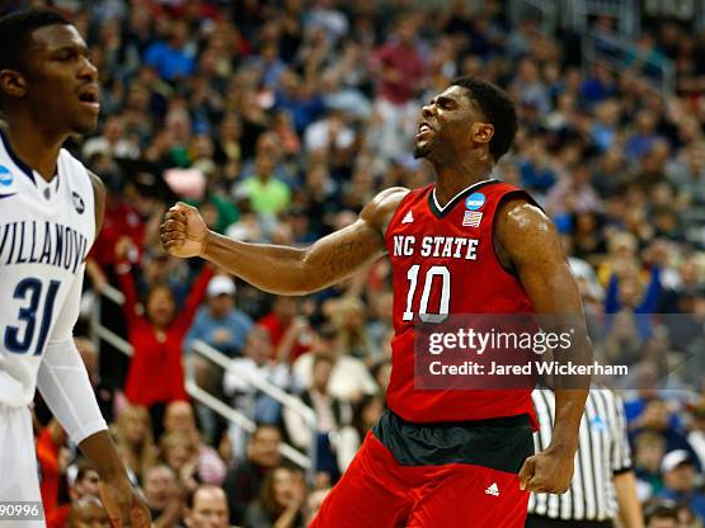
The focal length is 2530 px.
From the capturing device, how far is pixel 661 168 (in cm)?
3345

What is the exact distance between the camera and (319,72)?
3197 centimetres

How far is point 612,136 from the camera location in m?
35.4

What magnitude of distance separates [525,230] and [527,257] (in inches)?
4.6

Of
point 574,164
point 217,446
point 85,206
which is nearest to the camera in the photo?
point 85,206

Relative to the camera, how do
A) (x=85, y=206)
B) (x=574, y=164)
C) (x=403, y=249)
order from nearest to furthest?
(x=85, y=206), (x=403, y=249), (x=574, y=164)

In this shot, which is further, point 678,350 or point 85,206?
point 678,350

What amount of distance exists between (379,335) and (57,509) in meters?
10.1

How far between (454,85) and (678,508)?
742 cm

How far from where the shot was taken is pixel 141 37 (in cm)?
2876

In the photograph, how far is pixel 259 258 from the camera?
1081 centimetres

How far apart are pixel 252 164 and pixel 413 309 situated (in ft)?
55.9

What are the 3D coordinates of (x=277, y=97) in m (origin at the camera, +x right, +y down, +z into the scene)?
(-0.90, -2.01, 30.50)

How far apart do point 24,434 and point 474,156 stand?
2902 millimetres

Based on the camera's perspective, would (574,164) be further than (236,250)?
Yes

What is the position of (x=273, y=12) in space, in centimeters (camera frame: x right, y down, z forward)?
(-104, -334, 3353)

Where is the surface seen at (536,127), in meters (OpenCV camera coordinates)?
(2.50, -1.86, 34.41)

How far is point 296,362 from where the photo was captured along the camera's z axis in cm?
2187

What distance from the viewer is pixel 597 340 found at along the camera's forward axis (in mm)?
20944

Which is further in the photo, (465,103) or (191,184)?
(191,184)

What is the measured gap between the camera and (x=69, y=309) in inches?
336

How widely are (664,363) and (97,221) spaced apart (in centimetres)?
1369

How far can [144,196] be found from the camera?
20495 millimetres
